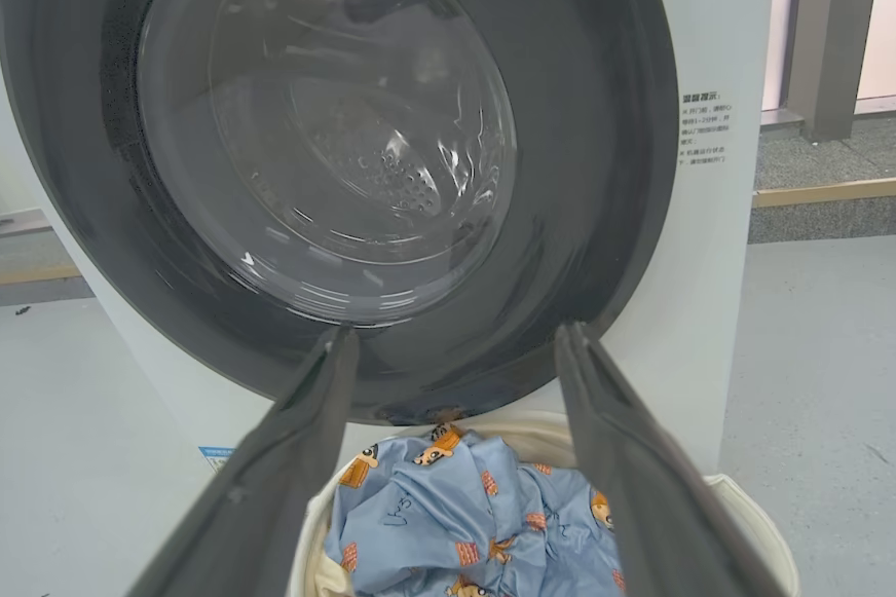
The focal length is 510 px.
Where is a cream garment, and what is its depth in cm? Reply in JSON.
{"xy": [534, 430], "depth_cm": 49.0}
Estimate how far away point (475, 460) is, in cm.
43.7
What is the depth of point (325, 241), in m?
0.49
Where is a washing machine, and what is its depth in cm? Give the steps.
Pixel: (388, 108)
Edge pixels: (42, 185), (752, 185)
Size in pixels = 752 - 42 = 710 px
Actual size ~ 54.6 cm
Distance from the camera = focal length * actual size / size in pixels = 510 * 54.6 / 710 = 39.2 cm
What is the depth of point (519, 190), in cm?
36.6
